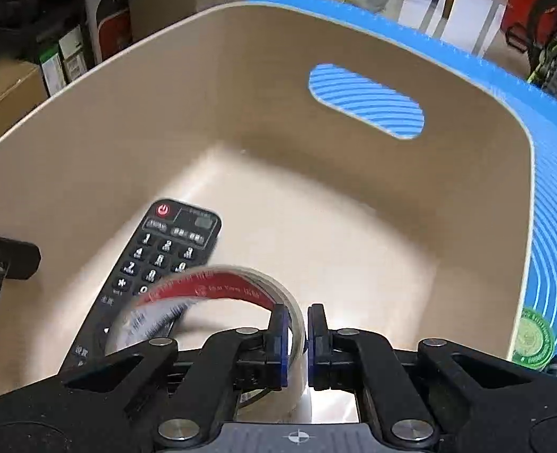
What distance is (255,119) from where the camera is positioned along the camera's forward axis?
282mm

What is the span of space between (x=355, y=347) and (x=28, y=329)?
18.7cm

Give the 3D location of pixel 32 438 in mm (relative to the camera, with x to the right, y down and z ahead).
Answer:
(-40, 34, 49)

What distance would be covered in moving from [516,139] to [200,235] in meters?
0.188

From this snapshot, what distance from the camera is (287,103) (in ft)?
0.872

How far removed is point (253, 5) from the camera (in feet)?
0.722

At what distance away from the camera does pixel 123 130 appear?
0.663 feet

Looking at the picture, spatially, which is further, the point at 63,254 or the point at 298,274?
the point at 298,274

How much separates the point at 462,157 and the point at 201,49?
0.171 meters

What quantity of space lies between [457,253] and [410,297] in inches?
1.72

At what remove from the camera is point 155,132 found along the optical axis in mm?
228

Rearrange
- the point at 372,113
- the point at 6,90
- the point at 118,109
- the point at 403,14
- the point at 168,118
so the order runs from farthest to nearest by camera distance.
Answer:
1. the point at 403,14
2. the point at 6,90
3. the point at 372,113
4. the point at 168,118
5. the point at 118,109

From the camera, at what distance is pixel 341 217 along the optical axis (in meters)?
0.276

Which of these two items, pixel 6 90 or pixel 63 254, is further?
pixel 6 90

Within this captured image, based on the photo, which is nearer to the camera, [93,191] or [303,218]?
[93,191]

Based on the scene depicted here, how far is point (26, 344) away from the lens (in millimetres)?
185

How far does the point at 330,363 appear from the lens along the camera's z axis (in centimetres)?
9.3

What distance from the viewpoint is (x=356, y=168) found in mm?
272

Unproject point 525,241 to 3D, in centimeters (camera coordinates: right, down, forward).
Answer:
(9.5, 0.6, 13.2)

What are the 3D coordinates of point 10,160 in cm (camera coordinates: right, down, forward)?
(-11.7, -2.8, 14.3)

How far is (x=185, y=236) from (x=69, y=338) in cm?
9.5

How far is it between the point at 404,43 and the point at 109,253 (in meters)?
0.427

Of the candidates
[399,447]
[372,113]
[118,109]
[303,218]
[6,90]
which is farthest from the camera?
[6,90]
